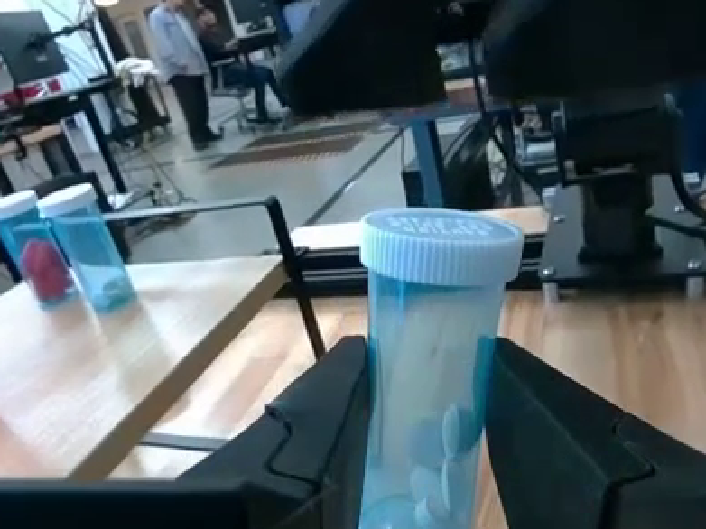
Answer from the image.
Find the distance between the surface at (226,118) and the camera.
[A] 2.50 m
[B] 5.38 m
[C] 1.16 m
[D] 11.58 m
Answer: [B] 5.38 m
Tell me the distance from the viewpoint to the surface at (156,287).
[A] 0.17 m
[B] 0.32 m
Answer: [B] 0.32 m
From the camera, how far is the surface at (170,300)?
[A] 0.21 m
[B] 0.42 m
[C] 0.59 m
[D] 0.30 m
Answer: [D] 0.30 m
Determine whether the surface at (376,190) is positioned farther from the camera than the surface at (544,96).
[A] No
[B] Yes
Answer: [B] Yes
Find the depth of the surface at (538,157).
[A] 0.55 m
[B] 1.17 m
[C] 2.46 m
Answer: [C] 2.46 m
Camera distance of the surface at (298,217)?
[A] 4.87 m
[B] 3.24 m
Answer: [B] 3.24 m
